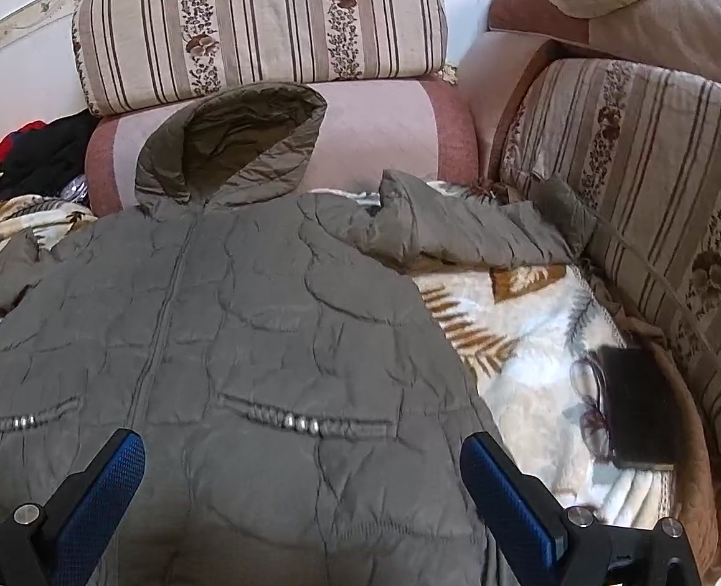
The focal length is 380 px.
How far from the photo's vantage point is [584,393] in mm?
329

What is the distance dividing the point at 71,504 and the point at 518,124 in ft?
2.612

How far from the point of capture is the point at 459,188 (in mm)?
692

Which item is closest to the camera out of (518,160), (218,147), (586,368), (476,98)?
(586,368)

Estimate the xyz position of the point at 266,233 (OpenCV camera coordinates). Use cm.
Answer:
(-12.4, -8.0, 49.8)

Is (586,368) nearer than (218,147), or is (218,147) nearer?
(586,368)

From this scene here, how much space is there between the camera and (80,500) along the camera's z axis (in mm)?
59

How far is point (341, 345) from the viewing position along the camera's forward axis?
1.087 ft

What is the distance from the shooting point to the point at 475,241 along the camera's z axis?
47.3 cm

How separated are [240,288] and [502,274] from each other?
0.328 m

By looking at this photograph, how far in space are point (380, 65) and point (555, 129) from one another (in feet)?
1.181

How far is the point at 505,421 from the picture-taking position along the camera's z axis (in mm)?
292

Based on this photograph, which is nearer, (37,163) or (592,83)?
(592,83)

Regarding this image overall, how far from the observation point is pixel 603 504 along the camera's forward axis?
22.7cm

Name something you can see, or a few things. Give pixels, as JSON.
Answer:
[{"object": "striped side cushion", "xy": [683, 240]}]

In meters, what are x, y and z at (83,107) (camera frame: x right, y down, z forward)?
(-0.702, -0.518, 0.732)

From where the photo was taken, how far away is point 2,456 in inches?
7.46

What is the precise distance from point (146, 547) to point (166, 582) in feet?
0.092
